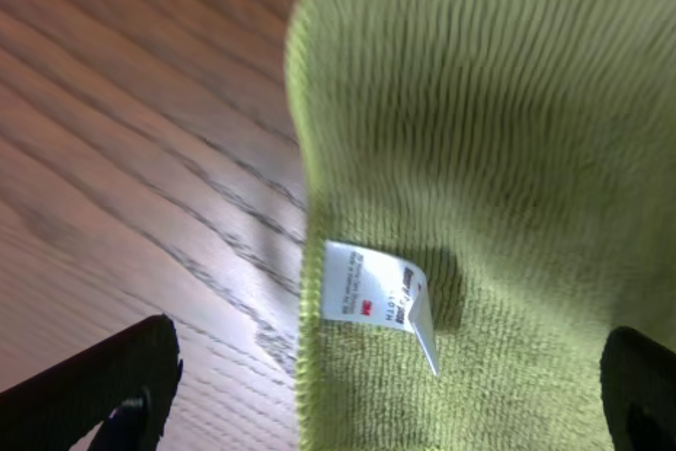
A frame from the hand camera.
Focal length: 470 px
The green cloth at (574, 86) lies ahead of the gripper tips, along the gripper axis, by 31 mm.
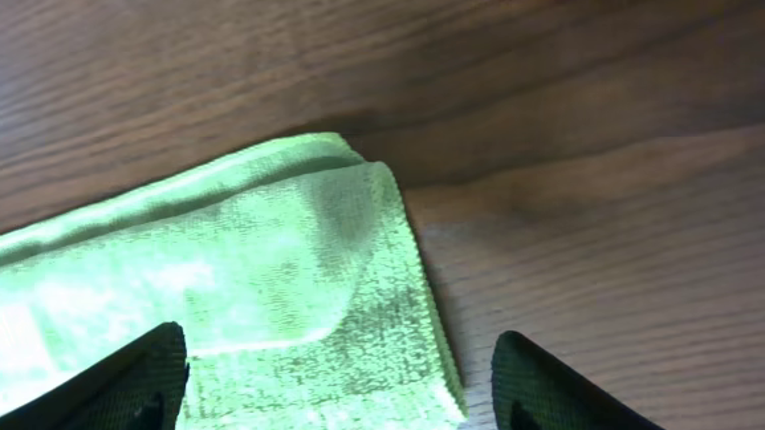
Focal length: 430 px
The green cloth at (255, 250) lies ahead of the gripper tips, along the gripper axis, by 70 mm.
